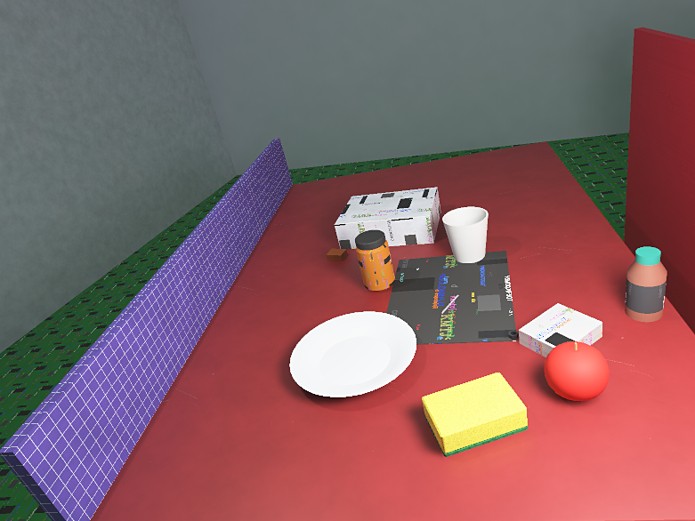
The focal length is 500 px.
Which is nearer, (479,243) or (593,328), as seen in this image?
(593,328)

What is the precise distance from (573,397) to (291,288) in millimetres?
590

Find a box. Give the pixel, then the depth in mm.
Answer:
(391,217), 1070 mm

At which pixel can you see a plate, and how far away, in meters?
[352, 354], 0.792 meters

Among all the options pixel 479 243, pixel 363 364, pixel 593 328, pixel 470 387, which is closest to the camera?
pixel 470 387

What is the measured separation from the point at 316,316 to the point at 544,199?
1.972ft

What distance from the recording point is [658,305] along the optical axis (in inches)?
27.70

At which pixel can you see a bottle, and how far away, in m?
[645, 285], 0.691 m

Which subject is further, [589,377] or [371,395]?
[371,395]

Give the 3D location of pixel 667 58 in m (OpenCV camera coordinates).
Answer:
(0.734, -0.464, 1.141)

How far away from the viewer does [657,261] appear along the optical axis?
0.681 metres

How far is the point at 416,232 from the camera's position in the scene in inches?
41.83

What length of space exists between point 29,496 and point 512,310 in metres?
1.779

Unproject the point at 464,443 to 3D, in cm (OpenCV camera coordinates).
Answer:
(13.9, 21.7, 58.9)

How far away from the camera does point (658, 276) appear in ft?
2.241

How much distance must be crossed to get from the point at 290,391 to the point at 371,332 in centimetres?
16.5

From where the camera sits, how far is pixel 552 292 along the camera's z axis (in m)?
0.828

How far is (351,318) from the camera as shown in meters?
0.851

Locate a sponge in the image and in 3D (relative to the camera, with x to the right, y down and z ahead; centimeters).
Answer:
[474, 413], at (15.2, 18.3, 59.4)

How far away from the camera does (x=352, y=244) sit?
3.674 feet

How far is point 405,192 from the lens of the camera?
1.177 metres
